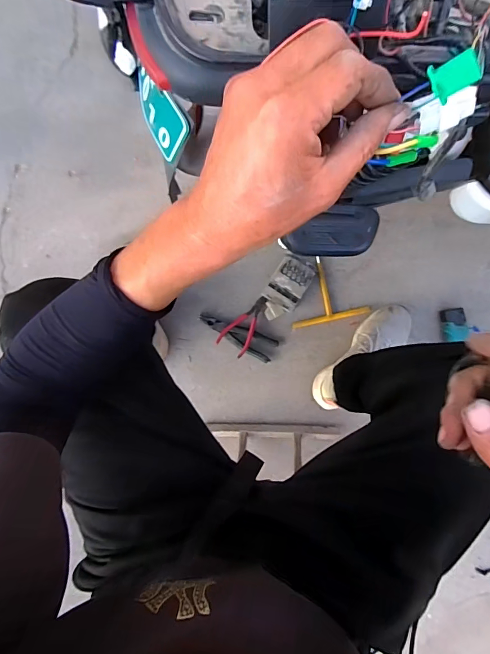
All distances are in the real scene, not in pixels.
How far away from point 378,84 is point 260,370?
708 millimetres

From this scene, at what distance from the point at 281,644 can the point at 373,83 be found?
0.37 metres

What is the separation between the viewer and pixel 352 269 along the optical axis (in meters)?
0.86

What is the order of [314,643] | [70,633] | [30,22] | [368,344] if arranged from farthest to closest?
[30,22], [368,344], [314,643], [70,633]

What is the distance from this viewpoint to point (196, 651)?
0.761ft

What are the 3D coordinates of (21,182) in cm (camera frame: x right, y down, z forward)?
(-52.3, -33.7, 87.8)

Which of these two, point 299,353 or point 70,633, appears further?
point 299,353

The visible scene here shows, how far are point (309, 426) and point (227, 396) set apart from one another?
0.20m

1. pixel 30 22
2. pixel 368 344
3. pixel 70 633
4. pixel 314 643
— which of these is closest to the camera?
pixel 70 633

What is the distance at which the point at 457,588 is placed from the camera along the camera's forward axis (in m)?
0.88

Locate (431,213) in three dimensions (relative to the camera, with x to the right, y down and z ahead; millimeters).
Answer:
(405, -247, 816)

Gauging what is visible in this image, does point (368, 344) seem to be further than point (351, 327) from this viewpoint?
No

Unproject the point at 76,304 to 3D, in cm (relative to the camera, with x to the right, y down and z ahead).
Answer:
(-12.3, -1.6, 27.3)

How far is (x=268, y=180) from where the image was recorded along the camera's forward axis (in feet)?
0.66

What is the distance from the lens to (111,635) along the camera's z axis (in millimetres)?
216

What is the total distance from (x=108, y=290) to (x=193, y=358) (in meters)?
0.62

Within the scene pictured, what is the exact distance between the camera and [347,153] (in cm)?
21.1

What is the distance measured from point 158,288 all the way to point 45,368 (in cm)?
11.0

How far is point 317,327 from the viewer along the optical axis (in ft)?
2.82

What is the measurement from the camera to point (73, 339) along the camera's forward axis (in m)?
0.28

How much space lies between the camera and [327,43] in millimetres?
188

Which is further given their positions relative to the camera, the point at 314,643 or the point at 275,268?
the point at 275,268

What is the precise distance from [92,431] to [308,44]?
38.1cm
